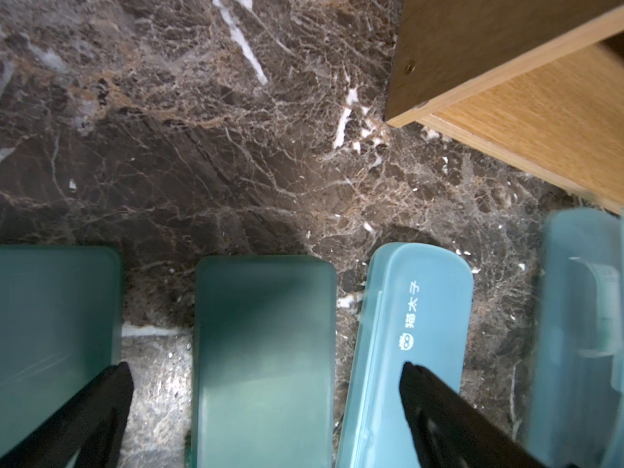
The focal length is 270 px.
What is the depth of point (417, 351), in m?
0.159
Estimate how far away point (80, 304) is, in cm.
10.0
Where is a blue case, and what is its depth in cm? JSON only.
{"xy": [420, 281], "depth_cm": 16.2}
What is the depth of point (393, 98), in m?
0.172
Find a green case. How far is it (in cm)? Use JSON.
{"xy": [265, 300], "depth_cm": 12.3}
